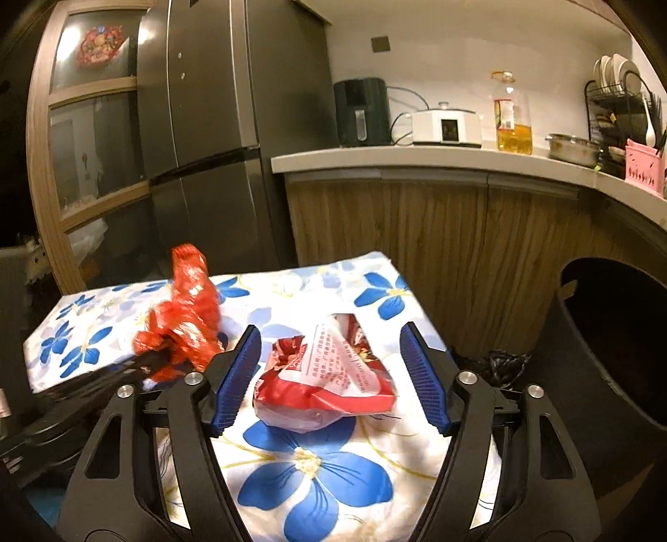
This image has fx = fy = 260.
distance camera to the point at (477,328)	71.4 centimetres
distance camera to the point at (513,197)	50.8 centimetres
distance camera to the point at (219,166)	69.2 centimetres
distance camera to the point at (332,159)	66.5 centimetres
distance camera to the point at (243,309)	28.8 centimetres
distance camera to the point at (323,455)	12.6 centimetres
